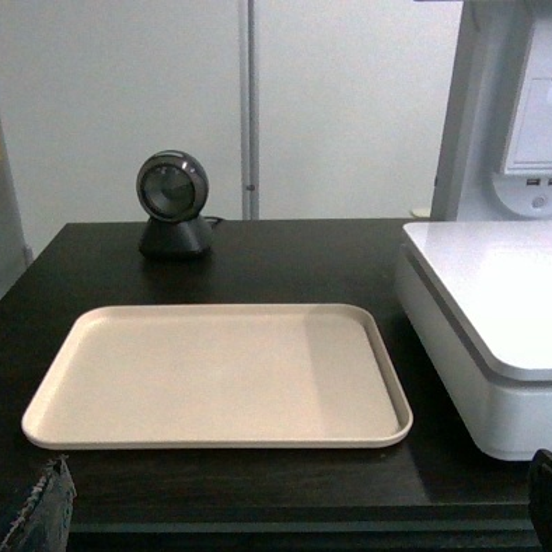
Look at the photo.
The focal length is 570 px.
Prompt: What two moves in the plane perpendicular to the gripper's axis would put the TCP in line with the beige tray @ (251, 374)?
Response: left 0.1 inches, down 8.2 inches

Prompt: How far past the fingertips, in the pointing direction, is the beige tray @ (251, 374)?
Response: 13.8 inches

